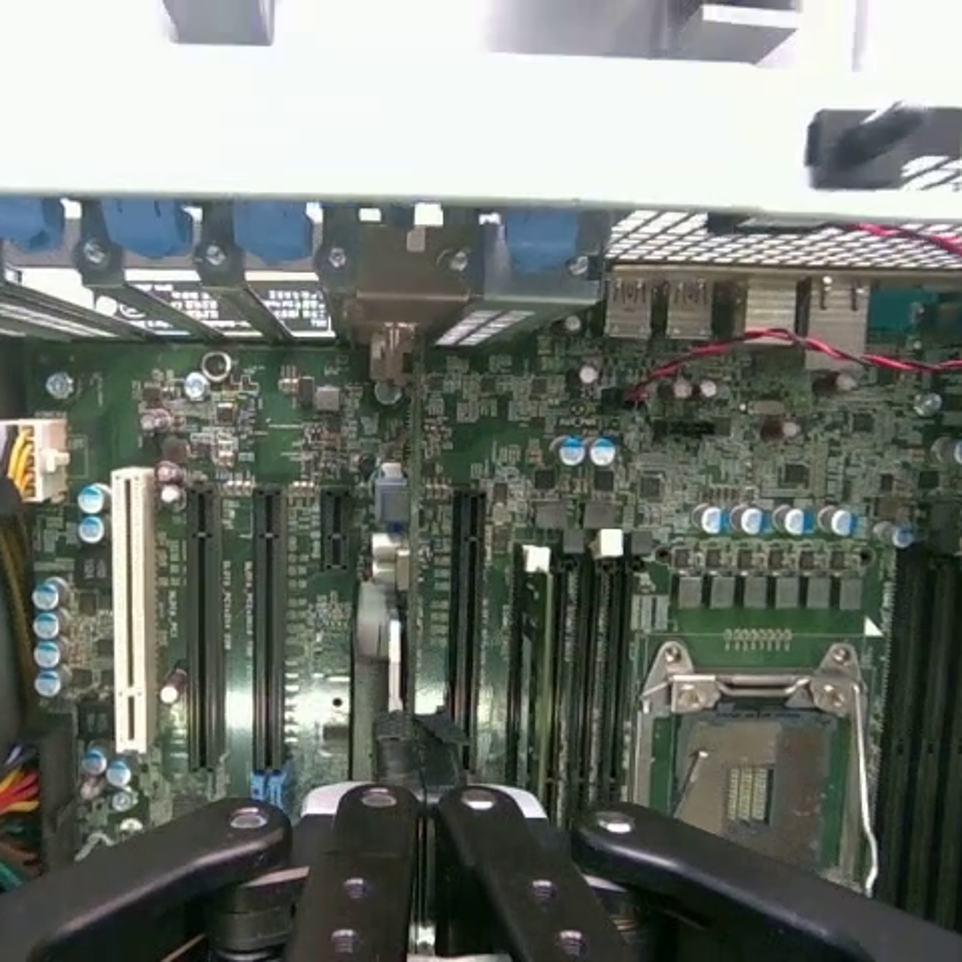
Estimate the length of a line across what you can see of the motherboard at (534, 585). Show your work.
Real size ≈ 27.6 cm
Edges: (35, 561), (897, 604)
Size in the image = √((897 - 35)² + (604 - 561)²) = 863 px
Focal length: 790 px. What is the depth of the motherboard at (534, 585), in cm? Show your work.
Depth = focal length × real size / size in the image = 790 × 27.6 / 863 = 25.3 cm
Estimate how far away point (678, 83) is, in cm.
9.1
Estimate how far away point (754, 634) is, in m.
0.252
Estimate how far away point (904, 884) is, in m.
0.260
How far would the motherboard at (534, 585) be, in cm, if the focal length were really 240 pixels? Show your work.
Depth = focal length × real size / size in the image = 240 × 27.6 / 863 = 7.7 cm
